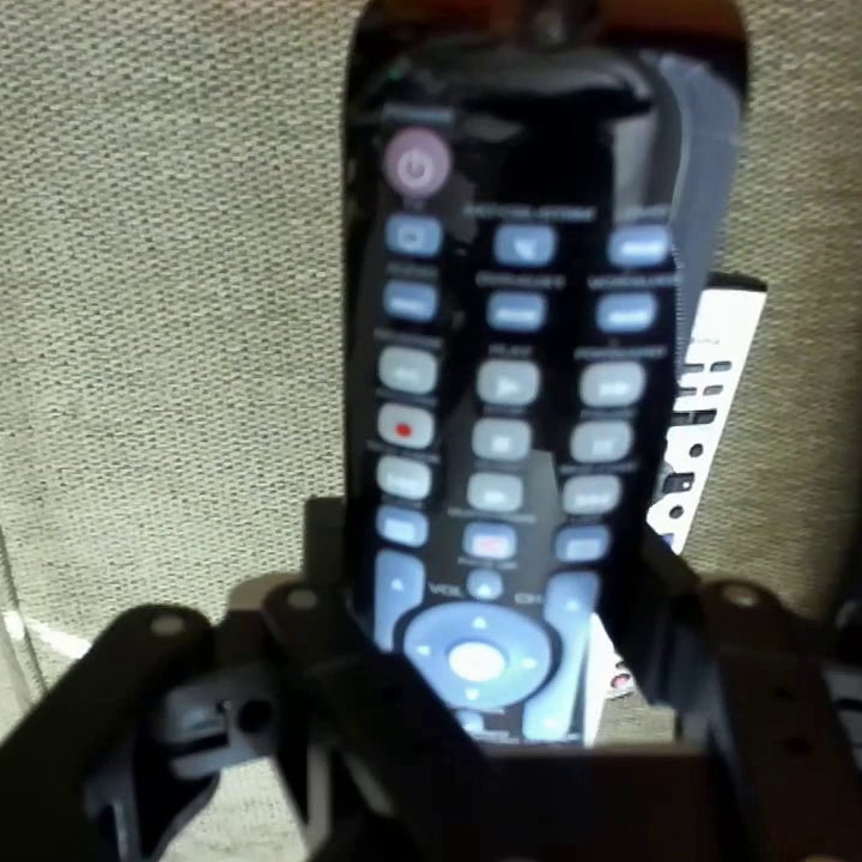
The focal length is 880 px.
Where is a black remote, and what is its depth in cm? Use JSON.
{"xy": [544, 115], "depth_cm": 10.6}
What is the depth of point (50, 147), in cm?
26.7
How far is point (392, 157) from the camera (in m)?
0.113
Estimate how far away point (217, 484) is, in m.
0.325
